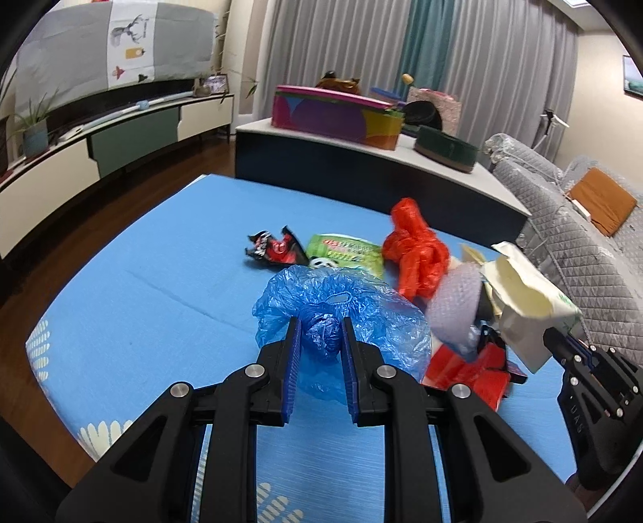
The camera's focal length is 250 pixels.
The depth of the spot at 170,85 is 98.7 centimeters.
The 3D distance between the spot at 487,105 and the spot at 186,276 comes to 241.9 centimeters.
In this image, the depth of the spot at 487,105 is roughly 145.6 centimeters.
The camera's distance to the spot at 475,327 comes out to 22.3 centimeters.
The spot at 186,276 lies at roughly 24.4 centimeters from the camera.
